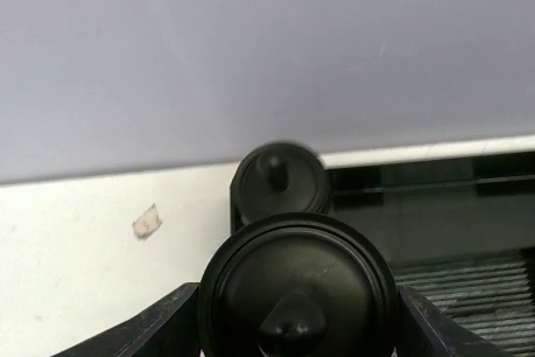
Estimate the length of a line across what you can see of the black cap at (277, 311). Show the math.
Physical size: about 5.7 cm
Endpoints: (198, 311), (395, 311)
Size in pixels = 395 - 198 = 197 px
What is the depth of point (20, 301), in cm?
40.1
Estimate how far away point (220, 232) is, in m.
0.402
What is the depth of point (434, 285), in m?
0.368
